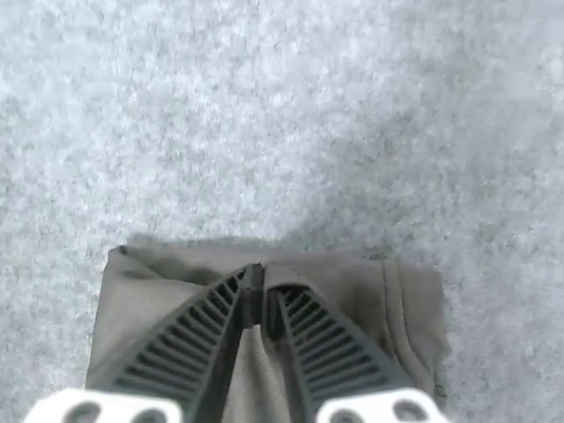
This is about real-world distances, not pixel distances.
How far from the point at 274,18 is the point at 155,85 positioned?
7.0 centimetres

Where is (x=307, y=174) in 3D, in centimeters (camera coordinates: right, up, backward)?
(0.8, 1.9, -20.1)

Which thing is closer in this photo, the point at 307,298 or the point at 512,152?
the point at 307,298

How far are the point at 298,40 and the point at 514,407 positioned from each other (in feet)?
0.69

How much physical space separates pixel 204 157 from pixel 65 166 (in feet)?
0.24

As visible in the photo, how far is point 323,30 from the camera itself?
7.92 inches

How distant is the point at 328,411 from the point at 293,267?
0.398ft

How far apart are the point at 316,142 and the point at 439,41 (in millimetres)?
78

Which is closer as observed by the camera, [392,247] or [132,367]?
[132,367]

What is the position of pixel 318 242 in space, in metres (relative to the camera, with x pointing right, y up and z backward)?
(0.014, -0.016, -0.201)

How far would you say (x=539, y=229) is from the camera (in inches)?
7.73

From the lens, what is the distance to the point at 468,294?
0.20 meters

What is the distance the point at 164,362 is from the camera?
87mm

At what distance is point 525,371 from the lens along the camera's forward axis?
0.642ft

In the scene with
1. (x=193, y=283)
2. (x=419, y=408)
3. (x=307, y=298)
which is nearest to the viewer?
(x=419, y=408)

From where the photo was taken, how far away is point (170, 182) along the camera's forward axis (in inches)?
8.04

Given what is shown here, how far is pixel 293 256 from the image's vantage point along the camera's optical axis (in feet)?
0.65

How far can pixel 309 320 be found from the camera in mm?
105

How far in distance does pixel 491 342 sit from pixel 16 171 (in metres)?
0.26

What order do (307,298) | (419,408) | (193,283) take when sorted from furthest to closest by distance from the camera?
(193,283) → (307,298) → (419,408)

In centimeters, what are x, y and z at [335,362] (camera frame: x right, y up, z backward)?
(1.0, -3.4, -9.0)

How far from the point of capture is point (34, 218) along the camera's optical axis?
0.678ft
